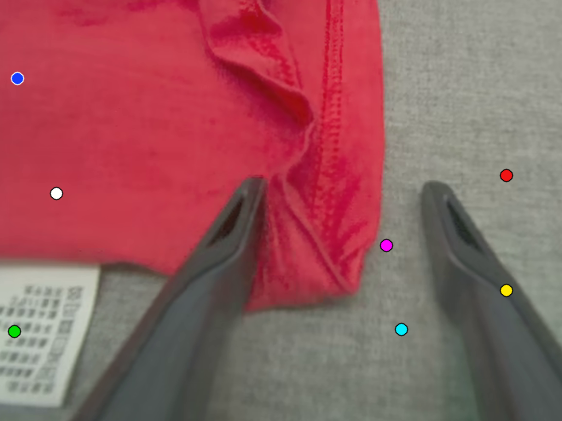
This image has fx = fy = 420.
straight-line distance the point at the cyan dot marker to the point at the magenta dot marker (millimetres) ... 21
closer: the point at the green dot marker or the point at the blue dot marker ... point at the green dot marker
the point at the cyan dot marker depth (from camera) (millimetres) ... 82
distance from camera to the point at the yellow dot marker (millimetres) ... 69
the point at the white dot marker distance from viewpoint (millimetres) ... 112
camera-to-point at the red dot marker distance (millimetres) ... 96
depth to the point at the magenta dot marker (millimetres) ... 96
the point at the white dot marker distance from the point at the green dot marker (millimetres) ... 34
